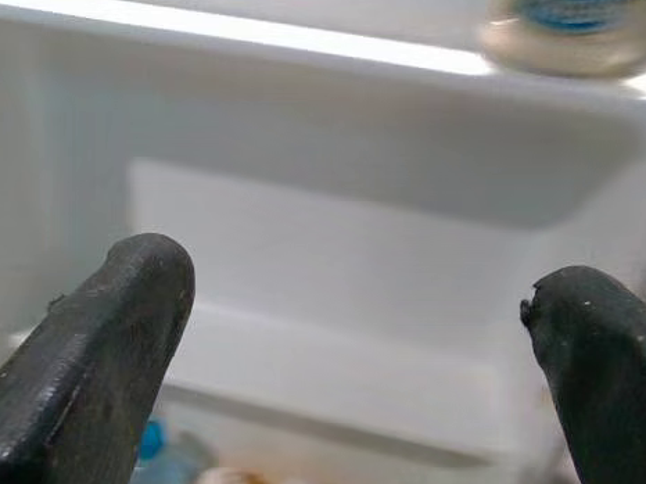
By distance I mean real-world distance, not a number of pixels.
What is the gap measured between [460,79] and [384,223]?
110 mm

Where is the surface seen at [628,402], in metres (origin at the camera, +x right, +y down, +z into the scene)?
(0.040, 0.021, 0.072)

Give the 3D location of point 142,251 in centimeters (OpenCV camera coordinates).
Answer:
(-2.9, 0.2, 8.8)

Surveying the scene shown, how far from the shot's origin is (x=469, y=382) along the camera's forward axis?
0.33m

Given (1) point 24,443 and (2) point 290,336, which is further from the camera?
(2) point 290,336

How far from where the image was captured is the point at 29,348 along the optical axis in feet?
0.21

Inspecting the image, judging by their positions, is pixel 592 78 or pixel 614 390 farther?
pixel 592 78

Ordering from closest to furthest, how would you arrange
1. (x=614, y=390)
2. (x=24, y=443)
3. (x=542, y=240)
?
(x=24, y=443), (x=614, y=390), (x=542, y=240)

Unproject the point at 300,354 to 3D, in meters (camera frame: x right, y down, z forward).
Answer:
(-0.015, 0.072, 0.352)

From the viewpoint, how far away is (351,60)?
8.79 inches

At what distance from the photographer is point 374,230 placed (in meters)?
0.31

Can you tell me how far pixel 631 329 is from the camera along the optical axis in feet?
0.24

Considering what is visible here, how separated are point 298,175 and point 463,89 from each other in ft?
0.37

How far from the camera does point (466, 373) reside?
0.34m

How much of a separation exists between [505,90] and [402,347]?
0.603 feet

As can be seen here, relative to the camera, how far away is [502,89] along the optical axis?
21.3cm

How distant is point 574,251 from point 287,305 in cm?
17.1

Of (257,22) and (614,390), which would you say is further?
(257,22)

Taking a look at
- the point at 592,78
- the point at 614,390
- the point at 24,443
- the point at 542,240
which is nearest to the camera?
the point at 24,443

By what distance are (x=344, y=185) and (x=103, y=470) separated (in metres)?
0.25

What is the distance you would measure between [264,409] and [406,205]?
0.15 meters

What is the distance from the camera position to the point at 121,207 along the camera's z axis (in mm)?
350

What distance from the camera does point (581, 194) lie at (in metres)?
0.27
